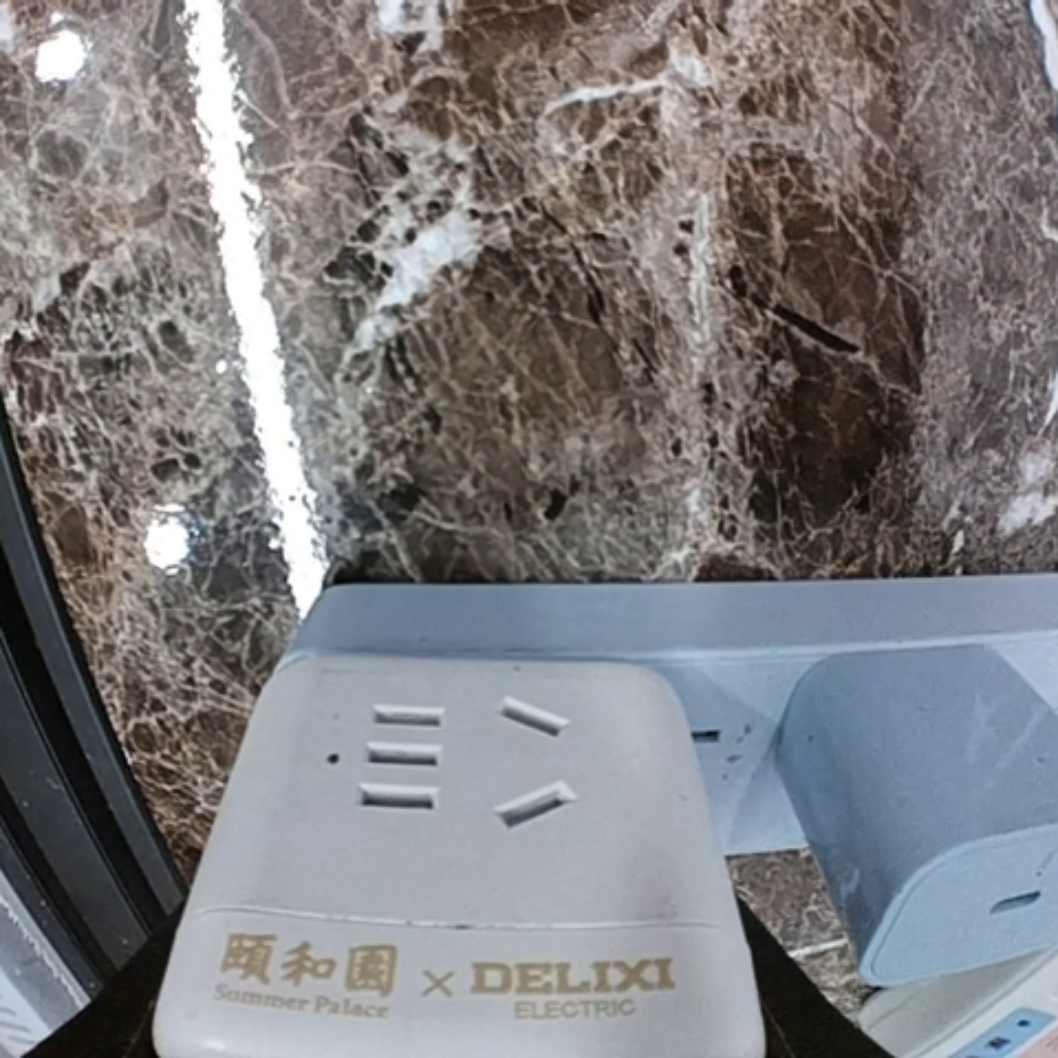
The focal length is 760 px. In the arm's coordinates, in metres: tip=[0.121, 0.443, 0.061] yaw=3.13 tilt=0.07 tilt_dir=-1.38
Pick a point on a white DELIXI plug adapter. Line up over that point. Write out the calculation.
White DELIXI plug adapter: at (457, 849)
Where the gripper would land: (465, 710)
Gap right in the picture ~ 0.000 m
Gap up in the picture ~ 0.027 m, ignoring height (the point only appears below the landing spot because of the viewpoint)
Picture right, in the arm's axes = (cos(yaw), sin(yaw)) = (cos(3.13), sin(3.13)) = (-1.000, 0.012)
Picture up, in the arm's axes = (-sin(yaw), cos(yaw)) = (-0.012, -1.000)
Move = gap right * picture right + gap up * picture up = 0.000 * (-1.000, 0.012) + 0.027 * (-0.012, -1.000) = (0.000, -0.027) m
New position = tip + move = (0.121, 0.443) + (0.000, -0.027) = (0.121, 0.416) m
Length of the move = sqrt(0.000**2 + (-0.027)**2) = 0.027 m
Lined up already (within 0.02 m)? 0.027 >= 0.02, so no
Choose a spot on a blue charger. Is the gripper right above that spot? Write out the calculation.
Blue charger: at (953, 805)
Where the gripper would land: (465, 710)
Gap right in the picture ~ 0.056 m
Gap up in the picture ~ 0.028 m, ignoring height (the point only appears below the landing spot because of the viewpoint)
Picture right, in the arm's axes = (cos(yaw), sin(yaw)) = (cos(3.13), sin(3.13)) = (-1.000, 0.012)
Picture up, in the arm's axes = (-sin(yaw), cos(yaw)) = (-0.012, -1.000)
Move = gap right * picture right + gap up * picture up = 0.056 * (-1.000, 0.012) + 0.028 * (-0.012, -1.000) = (-0.056, -0.027) m
New position = tip + move = (0.121, 0.443) + (-0.056, -0.027) = (0.065, 0.416) m
Length of the move = sqrt((-0.056)**2 + (-0.027)**2) = 0.062 m
Lined up (within 0.02 m)? 0.062 >= 0.02, so no
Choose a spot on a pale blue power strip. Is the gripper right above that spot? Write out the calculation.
Pale blue power strip: at (655, 640)
Where the gripper would land: (465, 710)
Gap right in the picture ~ 0.028 m
Gap up in the picture ~ 0.028 m
Picture right, in the arm's axes = (cos(yaw), sin(yaw)) = (cos(3.13), sin(3.13)) = (-1.000, 0.012)
Picture up, in the arm's axes = (-sin(yaw), cos(yaw)) = (-0.012, -1.000)
Move = gap right * picture right + gap up * picture up = 0.028 * (-1.000, 0.012) + 0.028 * (-0.012, -1.000) = (-0.028, -0.028) m
New position = tip + move = (0.121, 0.443) + (-0.028, -0.028) = (0.093, 0.415) m
Length of the move = sqrt((-0.028)**2 + (-0.028)**2) = 0.040 m
Lined up (within 0.02 m)? 0.040 >= 0.02, so no
